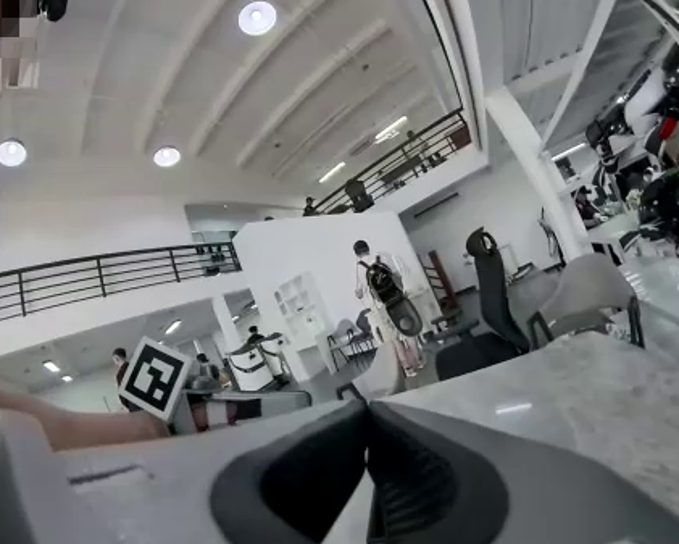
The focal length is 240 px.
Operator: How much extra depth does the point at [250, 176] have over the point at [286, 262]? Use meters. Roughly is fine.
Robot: By about 2.5 metres.
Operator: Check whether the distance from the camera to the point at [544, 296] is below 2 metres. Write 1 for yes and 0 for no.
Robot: 0
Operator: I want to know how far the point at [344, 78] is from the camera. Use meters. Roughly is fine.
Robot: 5.3 metres.
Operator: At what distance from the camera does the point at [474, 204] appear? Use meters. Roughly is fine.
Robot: The camera is 4.9 metres from the point at [474, 204].
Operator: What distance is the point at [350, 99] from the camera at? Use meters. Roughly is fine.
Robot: Maybe 6.0 metres.
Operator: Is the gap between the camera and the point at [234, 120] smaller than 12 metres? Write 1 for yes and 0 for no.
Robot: 1
